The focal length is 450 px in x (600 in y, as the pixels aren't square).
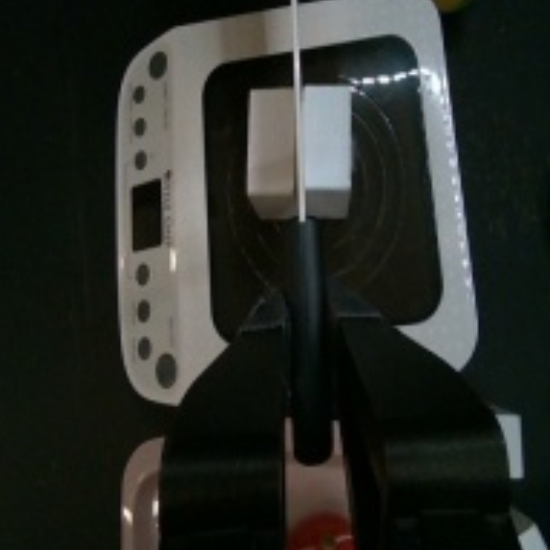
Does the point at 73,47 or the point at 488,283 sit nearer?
the point at 488,283

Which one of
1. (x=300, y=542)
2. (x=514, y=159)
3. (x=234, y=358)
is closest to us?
(x=234, y=358)

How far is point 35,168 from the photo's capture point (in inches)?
11.78

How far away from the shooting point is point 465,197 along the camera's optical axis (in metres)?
0.26

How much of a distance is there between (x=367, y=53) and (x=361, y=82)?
0.01 m

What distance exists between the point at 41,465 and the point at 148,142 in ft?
0.52

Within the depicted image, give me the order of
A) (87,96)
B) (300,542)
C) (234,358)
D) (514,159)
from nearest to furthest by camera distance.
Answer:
(234,358)
(300,542)
(514,159)
(87,96)

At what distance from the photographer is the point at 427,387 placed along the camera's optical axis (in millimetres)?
84

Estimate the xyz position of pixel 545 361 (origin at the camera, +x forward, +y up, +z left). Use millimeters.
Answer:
(241, -35, -146)

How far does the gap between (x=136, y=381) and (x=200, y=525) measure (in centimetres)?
19.4

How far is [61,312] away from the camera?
0.28 meters

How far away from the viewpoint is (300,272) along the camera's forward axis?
0.12 metres

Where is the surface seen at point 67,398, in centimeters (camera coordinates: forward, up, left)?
(27.7, -5.6, 12.6)

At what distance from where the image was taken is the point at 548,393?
0.784 feet

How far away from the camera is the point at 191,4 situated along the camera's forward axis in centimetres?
29.8

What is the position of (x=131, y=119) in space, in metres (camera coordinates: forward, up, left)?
(0.274, 0.071, 0.087)

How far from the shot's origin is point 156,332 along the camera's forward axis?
252 mm

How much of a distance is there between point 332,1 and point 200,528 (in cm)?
23.8

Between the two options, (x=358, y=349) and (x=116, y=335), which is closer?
(x=358, y=349)

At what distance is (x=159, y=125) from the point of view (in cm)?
26.5

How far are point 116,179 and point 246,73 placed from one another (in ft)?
0.30

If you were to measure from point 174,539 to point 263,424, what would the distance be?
0.77 inches
